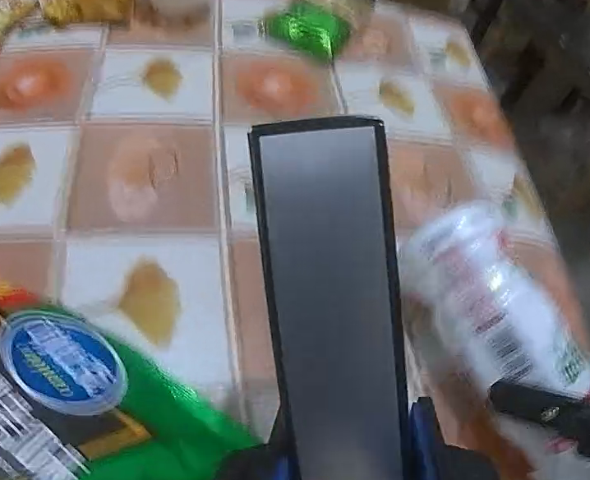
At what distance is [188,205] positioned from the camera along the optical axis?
310 millimetres

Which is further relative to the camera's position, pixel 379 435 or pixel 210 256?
pixel 210 256

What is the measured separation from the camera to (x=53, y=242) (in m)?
0.274

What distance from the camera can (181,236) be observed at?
29.6 centimetres

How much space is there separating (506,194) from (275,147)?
0.356 meters

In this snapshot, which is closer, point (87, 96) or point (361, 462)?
point (361, 462)

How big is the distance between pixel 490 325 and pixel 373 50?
1.072ft

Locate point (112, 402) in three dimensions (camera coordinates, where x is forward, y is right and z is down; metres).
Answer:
(0.195, -0.078, 0.065)

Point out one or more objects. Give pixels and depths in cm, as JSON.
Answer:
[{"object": "small green packet", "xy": [311, 25], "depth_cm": 43.4}, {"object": "green snack bag", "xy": [28, 391], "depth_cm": 17.3}, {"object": "tiled table", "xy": [126, 177], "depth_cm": 31.3}, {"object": "flat grey KUYAN box", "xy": [336, 342], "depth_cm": 9.1}]

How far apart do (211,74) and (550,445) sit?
35.3 cm

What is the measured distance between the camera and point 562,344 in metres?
0.229

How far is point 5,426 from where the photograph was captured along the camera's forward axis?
0.157m

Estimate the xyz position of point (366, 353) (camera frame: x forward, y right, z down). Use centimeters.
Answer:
(9.1, 1.3, 2.1)

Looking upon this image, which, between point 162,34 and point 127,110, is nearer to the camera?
point 127,110

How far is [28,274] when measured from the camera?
25.8 cm

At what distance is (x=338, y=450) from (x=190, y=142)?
283 mm

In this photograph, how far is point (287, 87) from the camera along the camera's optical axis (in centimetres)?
40.3

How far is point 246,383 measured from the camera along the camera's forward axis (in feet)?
0.824
